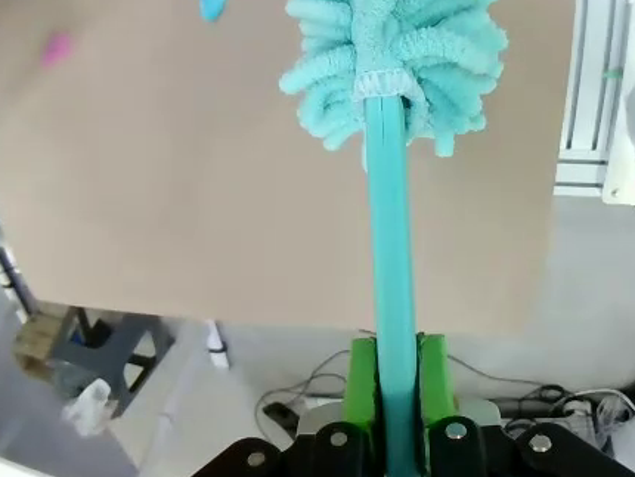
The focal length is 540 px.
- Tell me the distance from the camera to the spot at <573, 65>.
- 48.8 centimetres
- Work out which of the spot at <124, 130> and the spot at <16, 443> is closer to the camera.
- the spot at <124, 130>
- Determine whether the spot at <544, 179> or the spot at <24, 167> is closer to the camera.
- the spot at <544, 179>
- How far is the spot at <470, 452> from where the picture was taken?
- 9.5 centimetres
